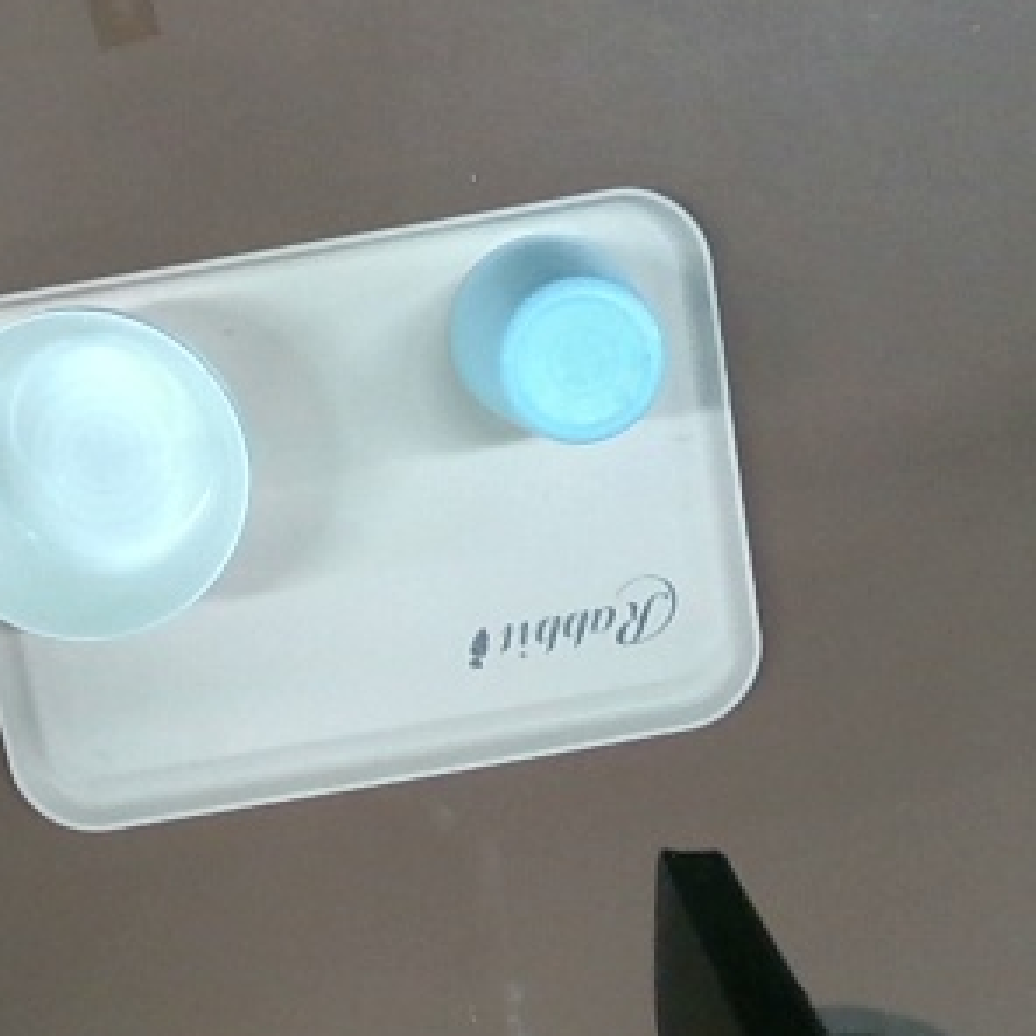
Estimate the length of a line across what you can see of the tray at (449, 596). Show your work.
Real size ≈ 22.1 cm
Edges: (306, 247), (398, 778)
Size in pixels = sqrt((398 - 306)^2 + (778 - 247)^2) = 539 px
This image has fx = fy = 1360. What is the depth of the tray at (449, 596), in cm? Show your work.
Distance = focal length * real size / size in pixels = 1360 * 22.1 / 539 = 55.8 cm
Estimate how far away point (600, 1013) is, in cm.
57.6
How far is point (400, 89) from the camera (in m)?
0.521
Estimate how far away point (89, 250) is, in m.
0.527
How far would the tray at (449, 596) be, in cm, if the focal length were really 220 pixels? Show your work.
Distance = focal length * real size / size in pixels = 220 * 22.1 / 539 = 9.0 cm
